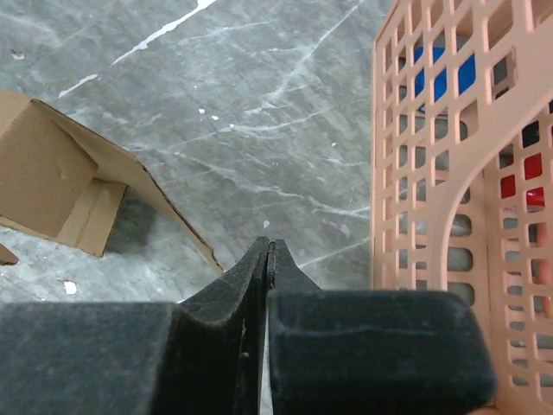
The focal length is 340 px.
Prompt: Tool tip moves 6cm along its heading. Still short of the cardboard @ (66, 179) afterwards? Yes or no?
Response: no

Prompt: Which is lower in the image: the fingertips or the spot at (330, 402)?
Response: the spot at (330, 402)

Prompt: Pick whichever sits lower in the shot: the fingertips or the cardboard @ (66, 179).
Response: the fingertips

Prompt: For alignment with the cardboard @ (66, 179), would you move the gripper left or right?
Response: left

